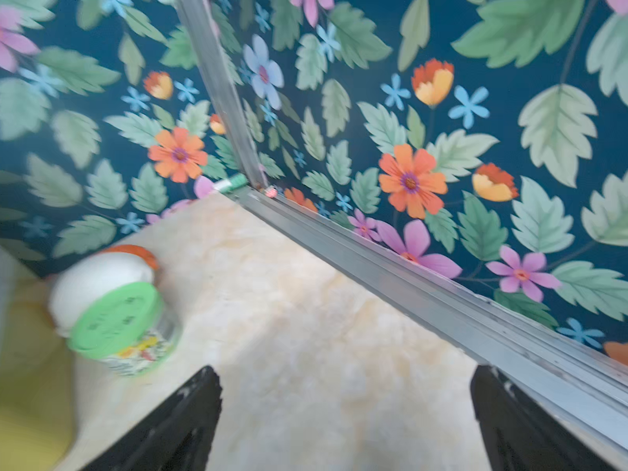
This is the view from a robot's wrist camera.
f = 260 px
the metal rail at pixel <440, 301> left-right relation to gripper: Right
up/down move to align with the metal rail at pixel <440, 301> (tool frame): 4.1 inches down
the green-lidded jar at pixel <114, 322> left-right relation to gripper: Left
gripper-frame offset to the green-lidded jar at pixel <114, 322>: 7.9 inches to the left, 3.3 inches down, 4.3 inches forward
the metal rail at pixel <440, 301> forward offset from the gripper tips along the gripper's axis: 6.4 inches
